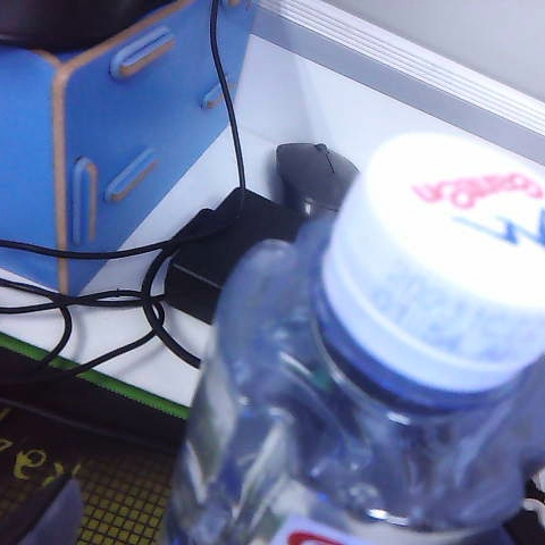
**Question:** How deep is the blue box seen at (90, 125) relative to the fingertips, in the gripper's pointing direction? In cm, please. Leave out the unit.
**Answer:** 13.2

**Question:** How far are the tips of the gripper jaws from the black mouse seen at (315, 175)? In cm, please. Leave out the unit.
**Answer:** 26.4

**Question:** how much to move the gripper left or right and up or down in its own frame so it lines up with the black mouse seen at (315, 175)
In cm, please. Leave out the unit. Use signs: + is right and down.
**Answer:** (-0.2, 4.2)

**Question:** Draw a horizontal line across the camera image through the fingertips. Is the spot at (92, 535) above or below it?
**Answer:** below

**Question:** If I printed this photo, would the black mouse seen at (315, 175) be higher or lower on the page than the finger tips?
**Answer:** higher

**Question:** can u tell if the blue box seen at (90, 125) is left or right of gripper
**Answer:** left

